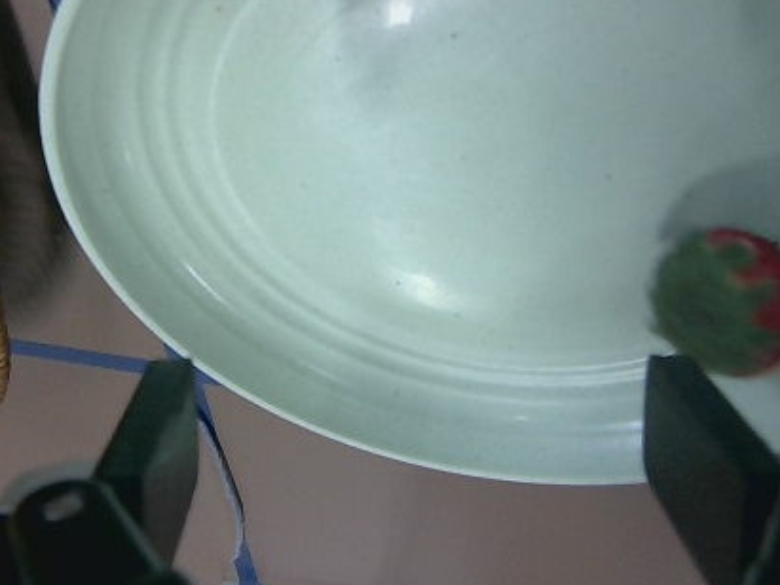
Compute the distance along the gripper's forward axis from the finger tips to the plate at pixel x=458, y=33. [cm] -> 2.7
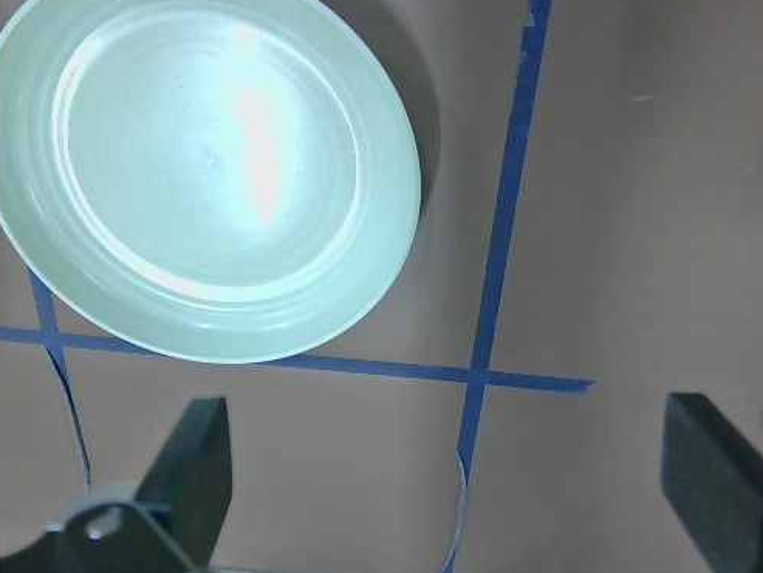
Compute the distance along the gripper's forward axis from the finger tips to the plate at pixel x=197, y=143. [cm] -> 18.1
